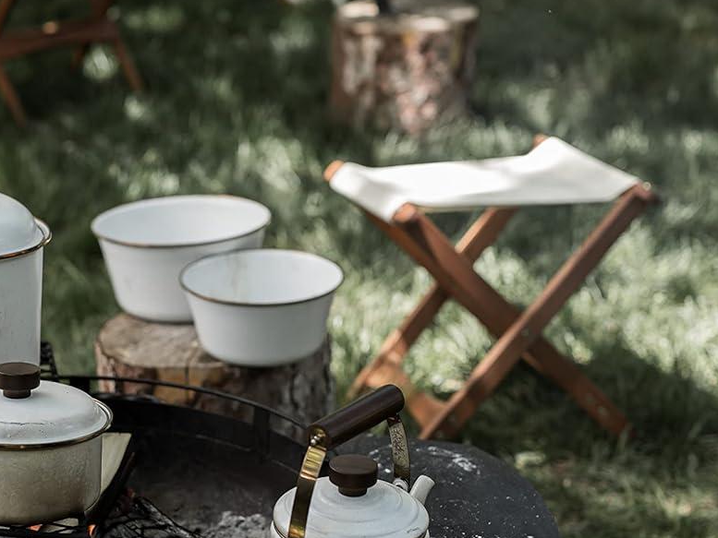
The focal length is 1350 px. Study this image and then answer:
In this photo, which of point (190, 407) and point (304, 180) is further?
point (304, 180)

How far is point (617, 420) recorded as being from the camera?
3.66m

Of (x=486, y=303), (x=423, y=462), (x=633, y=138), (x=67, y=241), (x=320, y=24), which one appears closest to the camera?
(x=423, y=462)

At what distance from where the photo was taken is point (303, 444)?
2.41m

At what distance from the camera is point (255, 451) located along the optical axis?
2454 millimetres

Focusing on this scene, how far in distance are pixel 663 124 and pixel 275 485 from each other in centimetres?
400

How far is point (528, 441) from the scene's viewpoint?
3675 mm

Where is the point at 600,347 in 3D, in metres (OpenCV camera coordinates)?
(0.70, 0.23, 4.05)

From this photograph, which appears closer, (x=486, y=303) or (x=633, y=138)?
(x=486, y=303)

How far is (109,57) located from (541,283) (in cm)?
322

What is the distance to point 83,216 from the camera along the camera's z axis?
4792mm

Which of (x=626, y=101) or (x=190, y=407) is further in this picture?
(x=626, y=101)

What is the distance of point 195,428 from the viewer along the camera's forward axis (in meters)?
2.50

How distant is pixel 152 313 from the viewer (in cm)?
317

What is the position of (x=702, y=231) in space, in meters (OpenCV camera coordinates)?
(1.21, -0.13, 4.93)

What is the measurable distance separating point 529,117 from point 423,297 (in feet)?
7.98

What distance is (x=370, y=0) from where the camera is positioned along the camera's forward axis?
21.0 feet

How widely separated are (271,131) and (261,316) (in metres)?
2.99

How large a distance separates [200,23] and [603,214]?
3.25m

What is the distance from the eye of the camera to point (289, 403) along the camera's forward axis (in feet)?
10.00

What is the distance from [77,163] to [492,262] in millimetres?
1767

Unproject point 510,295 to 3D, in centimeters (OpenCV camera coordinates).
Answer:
(48, 9, 436)

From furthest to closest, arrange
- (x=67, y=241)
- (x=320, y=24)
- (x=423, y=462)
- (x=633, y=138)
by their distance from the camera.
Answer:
(x=320, y=24)
(x=633, y=138)
(x=67, y=241)
(x=423, y=462)
